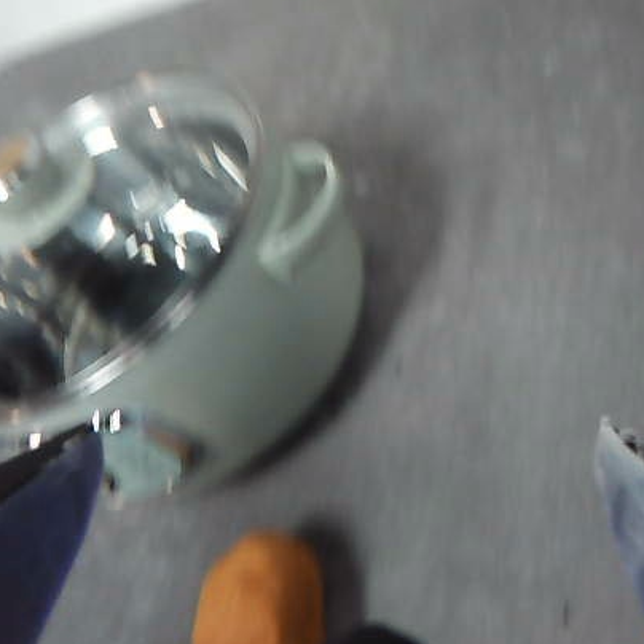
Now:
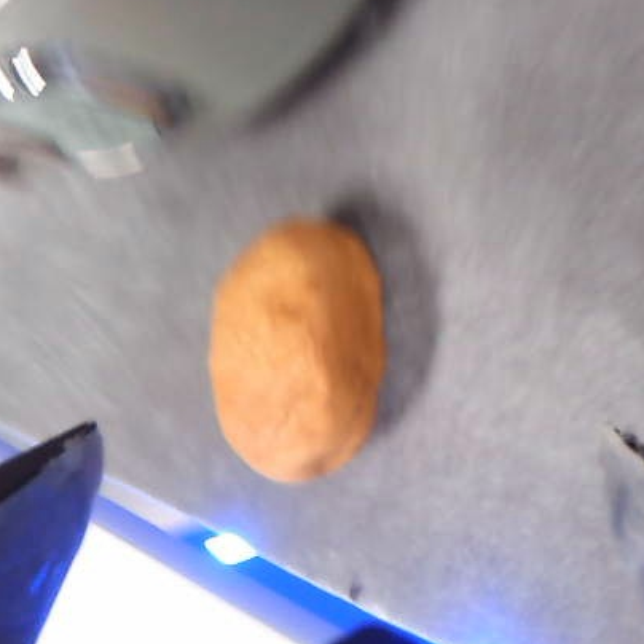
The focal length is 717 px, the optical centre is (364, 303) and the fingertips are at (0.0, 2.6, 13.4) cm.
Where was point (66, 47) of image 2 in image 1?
[141, 410]
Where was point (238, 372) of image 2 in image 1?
[213, 635]
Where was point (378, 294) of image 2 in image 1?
[322, 588]
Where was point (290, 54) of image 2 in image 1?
[268, 429]
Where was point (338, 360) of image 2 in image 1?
[287, 622]
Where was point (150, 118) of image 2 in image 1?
[180, 460]
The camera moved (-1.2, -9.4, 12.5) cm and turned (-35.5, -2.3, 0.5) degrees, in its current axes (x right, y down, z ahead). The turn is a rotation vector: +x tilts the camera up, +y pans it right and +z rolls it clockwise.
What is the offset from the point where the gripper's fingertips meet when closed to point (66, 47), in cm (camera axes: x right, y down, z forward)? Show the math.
Same point in image 1: (141, 410)
Lens distortion: small
With the camera's turn undone = (141, 410) rotated by (35.5, 2.3, -0.5) degrees = (150, -59)
Parallax in y = -59 - 47 = -106 px
Pixels from centre = -59 - 303 = -362 px
Depth = (focal length × move down - pixels from centre × move ahead) / parallax = (717 × (-9.4) - (-362) × 12.5) / (-106) = (-6739.8 - (-4525)) / (-106) = -2214.8 / (-106) = 20.9 cm
Right of the camera = (x - centre x) × depth / focal length = (66 - 364) × 20.9 / 717 = -8.7 cm
Down from the camera = (y - centre y) × depth / focal length = (47 - 303) × 20.9 / 717 = -7.5 cm
From the fingertips = (right, down, depth) - fingertips = (-8.7, -7.5, 20.9) - (0.0, 2.6, 13.4) = (-8.7, -10.1, 7.5) cm
Would closing now pinch that exact spot? no
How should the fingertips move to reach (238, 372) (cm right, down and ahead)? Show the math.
Same point in image 1: (213, 635)
Lens distortion: small
With the camera's turn undone = (213, 635) rotated by (35.5, 2.3, -0.5) degrees = (255, 169)
Parallax in y = 169 - 372 = -203 px
Pixels from centre = 169 - 303 = -134 px
Depth = (focal length × move down - pixels from centre × move ahead) / parallax = (717 × (-9.4) - (-134) × 12.5) / (-203) = (-6739.8 - (-1675)) / (-203) = -5064.8 / (-203) = 24.9 cm
Right of the camera = (x - centre x) × depth / focal length = (238 - 364) × 24.9 / 717 = -4.4 cm
Down from the camera = (y - centre y) × depth / focal length = (372 - 303) × 24.9 / 717 = 2.4 cm
From the fingertips = (right, down, depth) - fingertips = (-4.4, 2.4, 24.9) - (0.0, 2.6, 13.4) = (-4.4, -0.2, 11.5) cm
Would closing now pinch that exact spot? no
